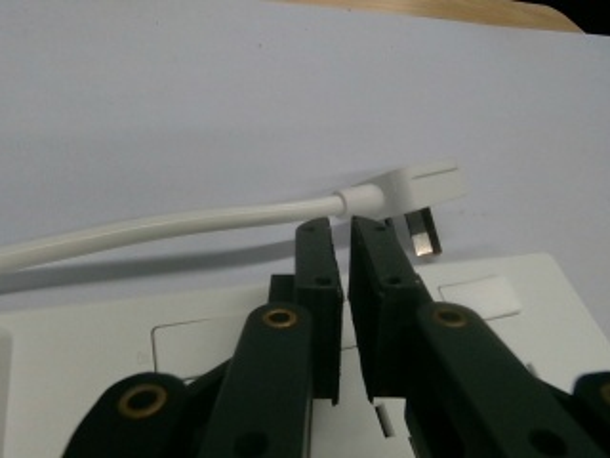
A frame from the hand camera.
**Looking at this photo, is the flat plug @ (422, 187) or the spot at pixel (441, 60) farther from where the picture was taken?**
My answer is the spot at pixel (441, 60).

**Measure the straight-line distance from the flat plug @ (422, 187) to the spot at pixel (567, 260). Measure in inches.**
About 4.3 in, straight-line.

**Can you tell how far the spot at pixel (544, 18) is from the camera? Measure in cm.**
The spot at pixel (544, 18) sits about 48.2 cm away.

